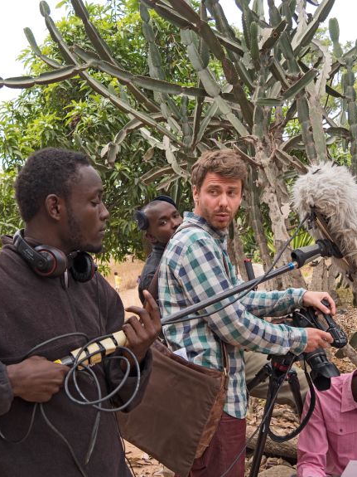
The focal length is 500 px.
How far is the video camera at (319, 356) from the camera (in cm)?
212.5
